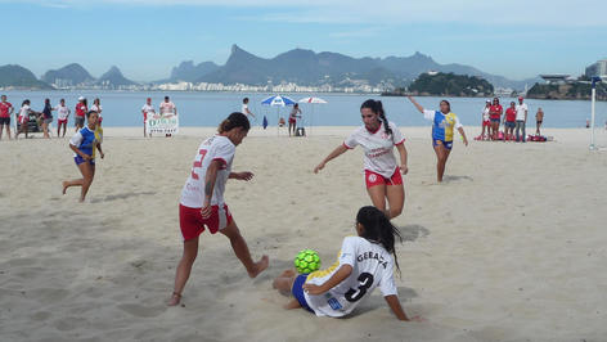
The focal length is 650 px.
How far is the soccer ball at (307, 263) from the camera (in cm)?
507.8
